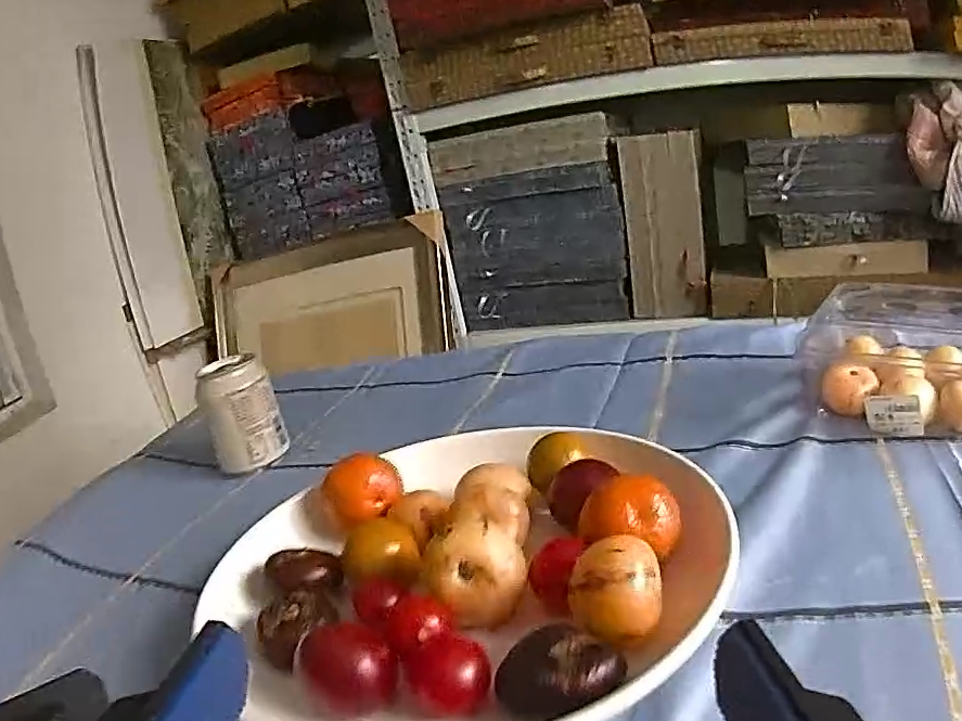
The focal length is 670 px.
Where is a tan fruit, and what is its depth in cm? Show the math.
Position in the image: (474, 564)
Edge pixels: (439, 533), (515, 608)
Size in the image = √((515 − 439)² + (608 − 533)²) = 107 px
True size ≈ 4.5 cm
Depth = focal length × true size ÷ size in the image = 670 × 4.5 ÷ 107 = 28.2 cm
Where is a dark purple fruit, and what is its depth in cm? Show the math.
Position in the image: (558, 667)
Edge pixels: (497, 698), (606, 644)
Size in the image = √((606 − 497)² + (698 − 644)²) = 122 px
True size ≈ 4.4 cm
Depth = focal length × true size ÷ size in the image = 670 × 4.4 ÷ 122 = 24.2 cm
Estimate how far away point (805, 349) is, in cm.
41.9
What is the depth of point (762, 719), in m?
0.09
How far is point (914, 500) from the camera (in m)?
0.31
